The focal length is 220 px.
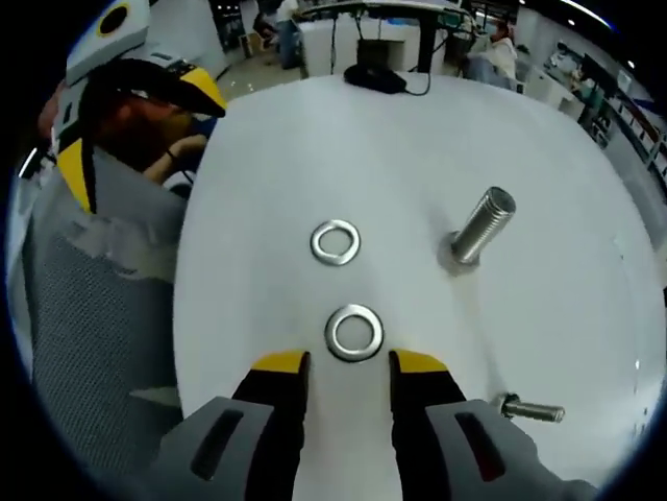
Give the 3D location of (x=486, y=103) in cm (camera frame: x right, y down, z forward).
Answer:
(26.9, -27.9, 27.1)

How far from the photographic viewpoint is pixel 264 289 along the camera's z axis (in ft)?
0.477

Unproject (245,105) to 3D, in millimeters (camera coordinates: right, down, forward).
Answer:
(-162, -251, 287)

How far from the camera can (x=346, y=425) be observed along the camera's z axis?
10.4cm

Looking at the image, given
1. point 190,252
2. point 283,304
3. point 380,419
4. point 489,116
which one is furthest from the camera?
point 489,116

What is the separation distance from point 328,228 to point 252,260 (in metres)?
0.062

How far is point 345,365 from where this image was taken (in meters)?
0.121

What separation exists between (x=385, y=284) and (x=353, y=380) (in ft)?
0.211

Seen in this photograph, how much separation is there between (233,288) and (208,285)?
0.98 inches

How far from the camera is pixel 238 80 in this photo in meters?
2.491

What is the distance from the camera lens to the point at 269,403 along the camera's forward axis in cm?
6.3

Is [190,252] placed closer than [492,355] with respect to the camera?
No

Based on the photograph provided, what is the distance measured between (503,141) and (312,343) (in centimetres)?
33.3

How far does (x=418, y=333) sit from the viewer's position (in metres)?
0.126

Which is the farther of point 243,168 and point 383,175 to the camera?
point 243,168

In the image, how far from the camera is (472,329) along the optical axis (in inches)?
4.85

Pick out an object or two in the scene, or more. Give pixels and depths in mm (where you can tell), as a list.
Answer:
- small bolt [532,410]
- large bolt [482,224]: 100 mm

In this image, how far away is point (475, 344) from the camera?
0.388 ft
